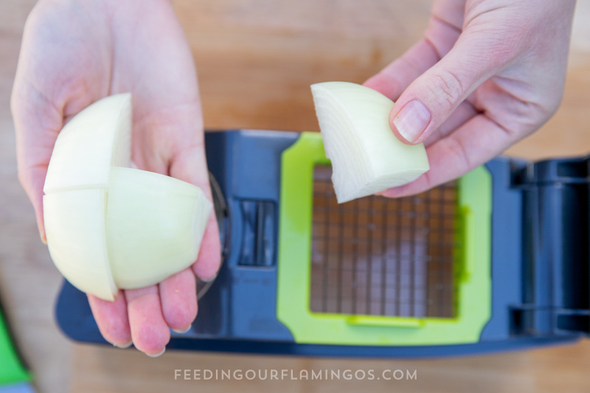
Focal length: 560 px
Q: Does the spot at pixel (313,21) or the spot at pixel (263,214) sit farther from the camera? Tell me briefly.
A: The spot at pixel (313,21) is deeper.
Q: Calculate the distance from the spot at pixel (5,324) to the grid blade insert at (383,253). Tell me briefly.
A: About 195 millimeters apart.
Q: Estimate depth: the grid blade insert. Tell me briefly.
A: Somewhere near 284 millimeters.
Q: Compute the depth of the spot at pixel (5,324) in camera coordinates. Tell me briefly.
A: Maybe 286 millimeters.
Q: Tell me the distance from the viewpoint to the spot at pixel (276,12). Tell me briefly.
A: Close to 299 millimeters.
